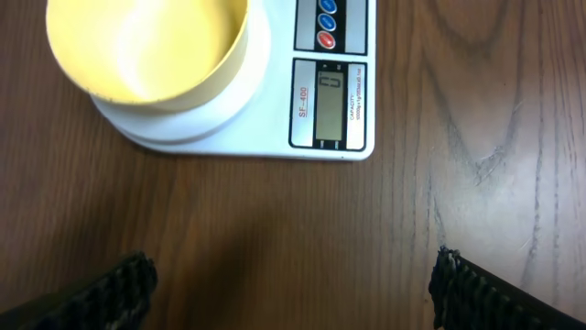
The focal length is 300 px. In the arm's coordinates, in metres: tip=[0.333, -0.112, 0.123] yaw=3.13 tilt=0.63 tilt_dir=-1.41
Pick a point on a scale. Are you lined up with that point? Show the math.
Scale: pixel (291, 111)
Where the gripper would land if lowered straight down: (314, 238)
Offset right in the image ≈ -0.016 m
Offset up in the image ≈ 0.092 m
Image right, in the arm's axes = (cos(yaw), sin(yaw)) = (cos(3.13), sin(3.13)) = (-1.000, 0.012)
Image up, in the arm's axes = (-sin(yaw), cos(yaw)) = (-0.012, -1.000)
Move = offset right * image right + offset up * image up = -0.016 * (-1.000, 0.012) + 0.092 * (-0.012, -1.000) = (0.015, -0.092) m
Goal = tip + move = (0.333, -0.112) + (0.015, -0.092) = (0.348, -0.204) m
Distance to move = sqrt(0.015^2 + (-0.092)^2) = 0.093 m
Lined up (within 0.02 m)? 0.093 >= 0.02, so no
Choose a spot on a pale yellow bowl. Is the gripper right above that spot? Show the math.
Pale yellow bowl: pixel (147, 51)
Where the gripper would land if lowered straight down: (314, 238)
Offset right in the image ≈ -0.113 m
Offset up in the image ≈ 0.129 m
Image right, in the arm's axes = (cos(yaw), sin(yaw)) = (cos(3.13), sin(3.13)) = (-1.000, 0.012)
Image up, in the arm's axes = (-sin(yaw), cos(yaw)) = (-0.012, -1.000)
Move = offset right * image right + offset up * image up = -0.113 * (-1.000, 0.012) + 0.129 * (-0.012, -1.000) = (0.111, -0.130) m
Goal = tip + move = (0.333, -0.112) + (0.111, -0.130) = (0.444, -0.242) m
Distance to move = sqrt(0.111^2 + (-0.130)^2) = 0.171 m
Lined up (within 0.02 m)? 0.171 >= 0.02, so no
